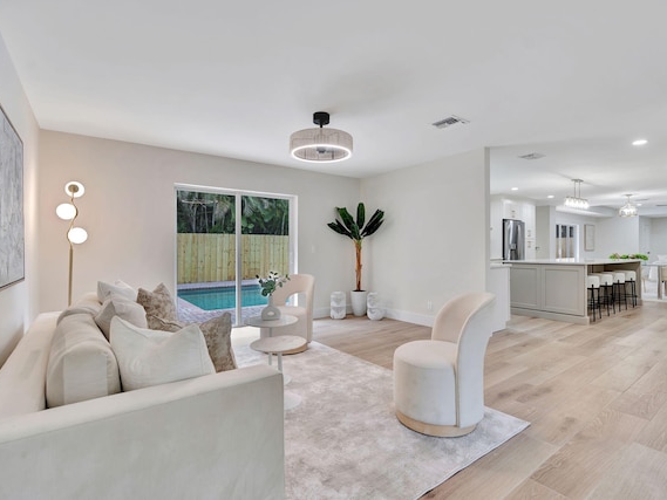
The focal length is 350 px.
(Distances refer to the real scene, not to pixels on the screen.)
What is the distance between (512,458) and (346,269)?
4470 millimetres

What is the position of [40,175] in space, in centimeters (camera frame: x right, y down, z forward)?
(-307, -79, 372)

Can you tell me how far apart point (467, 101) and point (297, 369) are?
2.92m

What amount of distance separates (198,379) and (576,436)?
234 cm

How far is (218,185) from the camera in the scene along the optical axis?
4.88m

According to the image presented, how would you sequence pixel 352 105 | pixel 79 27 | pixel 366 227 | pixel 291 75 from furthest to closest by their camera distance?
pixel 366 227 → pixel 352 105 → pixel 291 75 → pixel 79 27

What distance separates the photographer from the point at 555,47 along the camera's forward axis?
2182mm

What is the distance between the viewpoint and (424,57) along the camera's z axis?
232 centimetres

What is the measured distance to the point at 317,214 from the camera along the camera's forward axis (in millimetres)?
5870

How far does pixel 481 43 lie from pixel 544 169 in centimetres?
415

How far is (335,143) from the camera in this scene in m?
2.91

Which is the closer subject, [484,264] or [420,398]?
[420,398]

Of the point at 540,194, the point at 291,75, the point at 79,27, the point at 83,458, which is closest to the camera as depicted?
the point at 83,458

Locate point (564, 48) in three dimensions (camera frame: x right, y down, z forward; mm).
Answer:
(1471, -1283, 2192)

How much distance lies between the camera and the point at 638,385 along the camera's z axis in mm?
2962

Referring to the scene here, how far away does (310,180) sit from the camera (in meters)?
5.79

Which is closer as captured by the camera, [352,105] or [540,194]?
[352,105]

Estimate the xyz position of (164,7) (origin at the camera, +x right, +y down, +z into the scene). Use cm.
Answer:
(-89, -129, 187)

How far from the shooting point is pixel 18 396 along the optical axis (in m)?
1.16

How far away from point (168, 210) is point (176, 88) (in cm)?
204

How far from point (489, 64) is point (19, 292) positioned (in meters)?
3.72

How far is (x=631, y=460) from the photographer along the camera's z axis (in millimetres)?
1928
